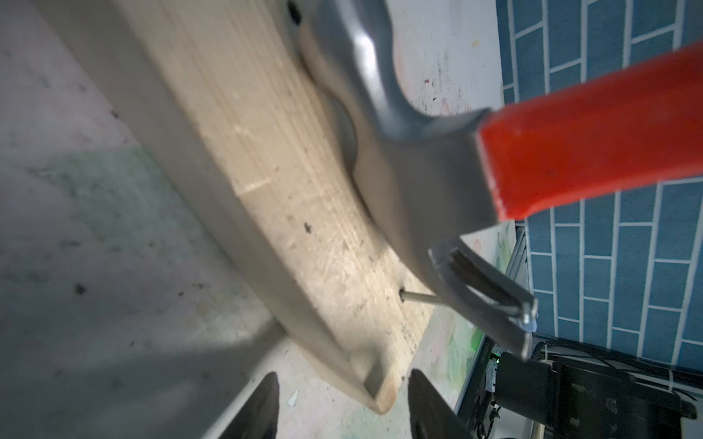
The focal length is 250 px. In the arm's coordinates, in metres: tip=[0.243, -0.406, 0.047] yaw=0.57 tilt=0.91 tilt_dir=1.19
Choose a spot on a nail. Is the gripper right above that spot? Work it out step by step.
Nail: at (421, 298)
Spot straight below the gripper: (343, 374)
Gap right in the image ≈ 0.032 m
Gap up in the image ≈ 0.024 m
Image right, in the arm's axes = (cos(yaw), sin(yaw)) = (cos(0.57), sin(0.57)) = (0.842, 0.540)
Image up, in the arm's axes = (-sin(yaw), cos(yaw)) = (-0.540, 0.842)
Move = gap right × image right + gap up × image up = 0.032 × (0.842, 0.540) + 0.024 × (-0.540, 0.842) = (0.014, 0.037) m
New position = tip + move = (0.243, -0.406) + (0.014, 0.037) = (0.257, -0.369) m
Length of the move = √(0.014² + 0.037²) = 0.040 m
Lined up (within 0.02 m)? 0.040 ≥ 0.02, so no
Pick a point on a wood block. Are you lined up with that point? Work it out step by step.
Wood block: at (265, 153)
Spot straight below the gripper: (343, 374)
Gap right in the image ≈ -0.037 m
Gap up in the image ≈ 0.070 m
Image right, in the arm's axes = (cos(yaw), sin(yaw)) = (cos(0.57), sin(0.57)) = (0.842, 0.540)
Image up, in the arm's axes = (-sin(yaw), cos(yaw)) = (-0.540, 0.842)
Move = gap right × image right + gap up × image up = -0.037 × (0.842, 0.540) + 0.070 × (-0.540, 0.842) = (-0.069, 0.039) m
New position = tip + move = (0.243, -0.406) + (-0.069, 0.039) = (0.174, -0.367) m
Length of the move = √((-0.069)² + 0.039²) = 0.079 m
Lined up (within 0.02 m)? 0.079 ≥ 0.02, so no
